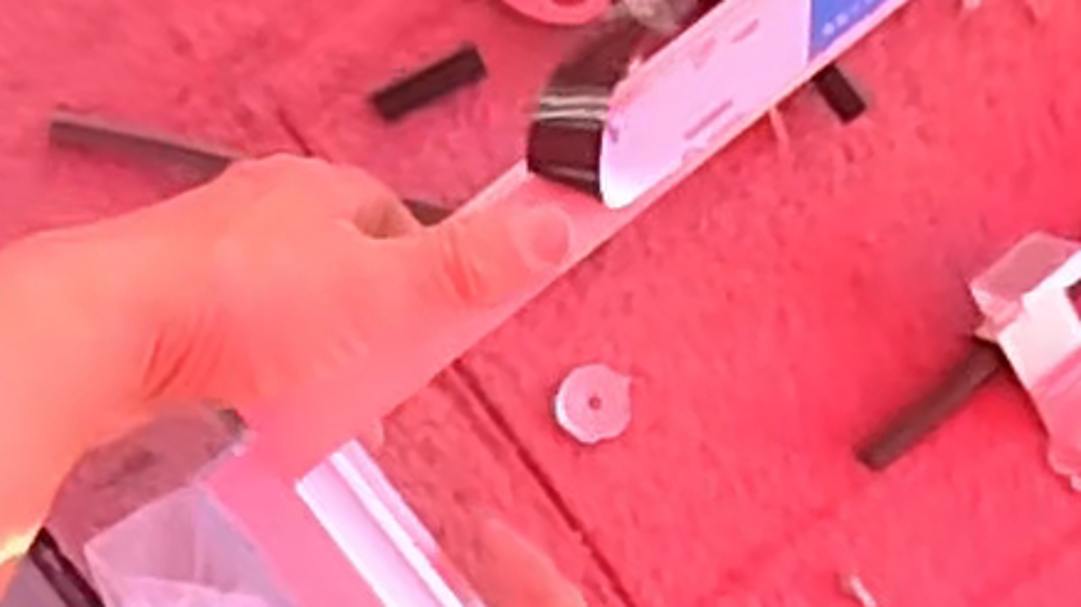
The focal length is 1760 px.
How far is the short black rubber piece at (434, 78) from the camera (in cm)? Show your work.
Endpoints: (372, 112), (484, 57)
Actual size ≈ 3.8 cm
Size in the image = √((484 - 372)² + (112 - 57)²) = 125 px
Depth = focal length × actual size / size in the image = 1760 × 3.8 / 125 = 53.5 cm
